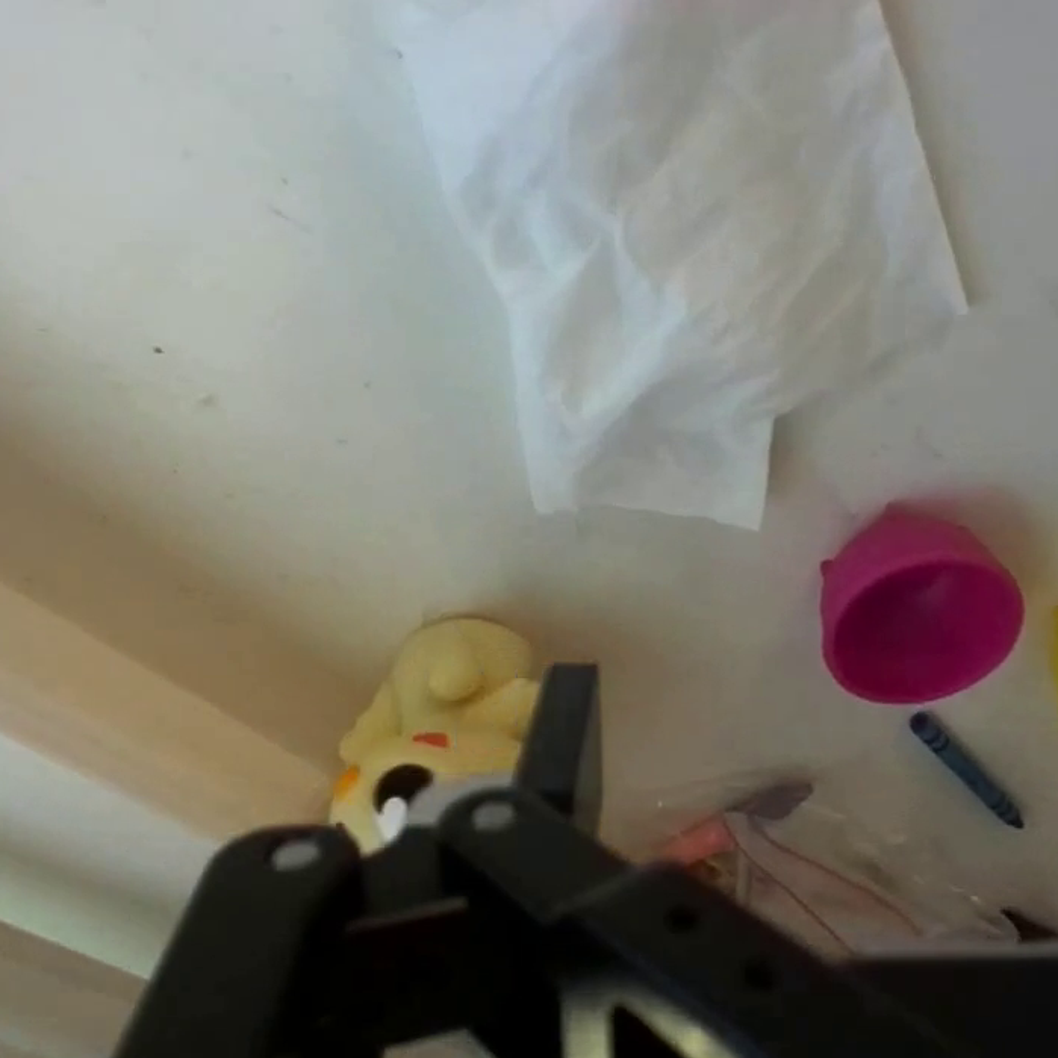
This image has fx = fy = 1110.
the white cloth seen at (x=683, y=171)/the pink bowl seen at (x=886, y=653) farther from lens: pink bowl
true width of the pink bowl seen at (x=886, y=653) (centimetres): 5.9
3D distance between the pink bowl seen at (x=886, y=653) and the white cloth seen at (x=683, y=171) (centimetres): 16.7
